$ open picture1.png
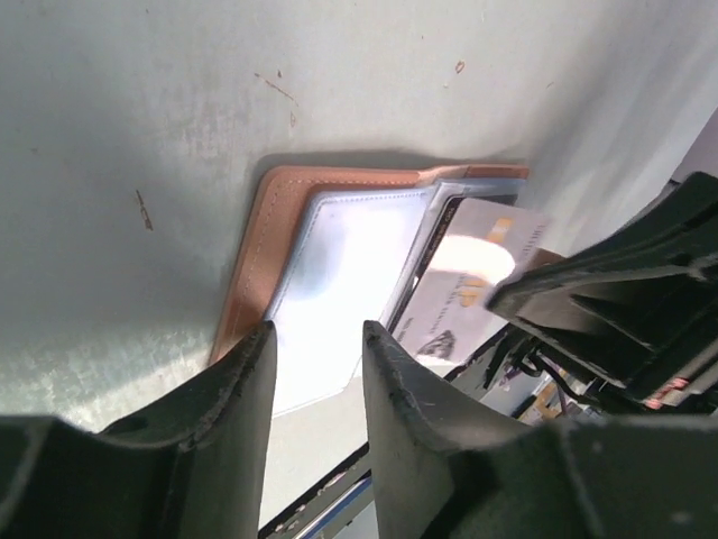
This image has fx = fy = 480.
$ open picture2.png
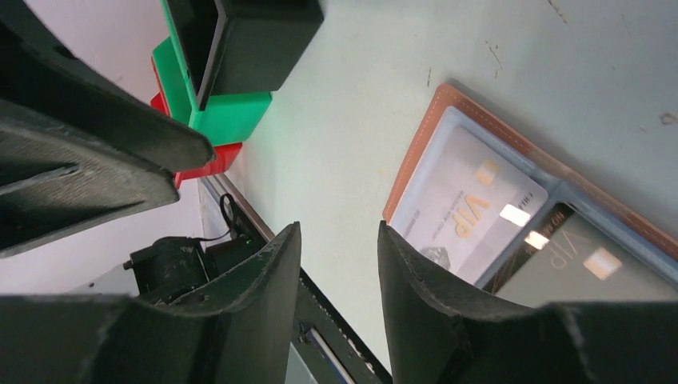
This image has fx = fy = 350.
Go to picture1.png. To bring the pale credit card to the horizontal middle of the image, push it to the left.
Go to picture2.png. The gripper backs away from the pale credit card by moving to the left.
